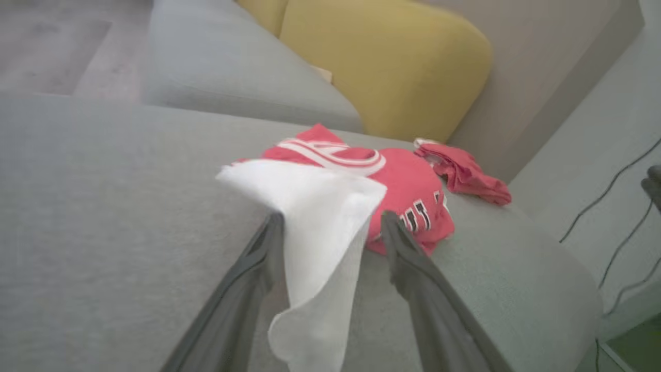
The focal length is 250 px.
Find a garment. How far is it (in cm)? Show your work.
Location: (453, 163)
Edges: (419, 138), (498, 204)
Apparent size = sqrt((498 - 419)^2 + (204 - 138)^2) = 103 px
Actual size: about 19.8 cm
Distance = focal length * actual size / apparent size = 250 * 19.8 / 103 = 48.1 cm
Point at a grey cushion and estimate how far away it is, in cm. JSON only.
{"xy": [219, 68], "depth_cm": 57.1}
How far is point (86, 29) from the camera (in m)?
1.396
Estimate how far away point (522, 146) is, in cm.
81.3
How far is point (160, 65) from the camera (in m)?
0.535
